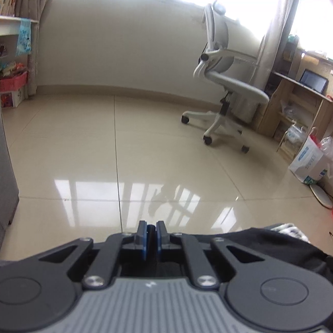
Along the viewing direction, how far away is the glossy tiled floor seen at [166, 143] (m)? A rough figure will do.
1.15

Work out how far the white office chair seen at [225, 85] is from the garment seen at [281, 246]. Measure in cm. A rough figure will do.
115

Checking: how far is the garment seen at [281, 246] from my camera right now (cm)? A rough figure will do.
16

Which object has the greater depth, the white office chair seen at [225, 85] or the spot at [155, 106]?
spot at [155, 106]

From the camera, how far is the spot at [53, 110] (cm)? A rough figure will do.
121

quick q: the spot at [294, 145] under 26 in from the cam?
no

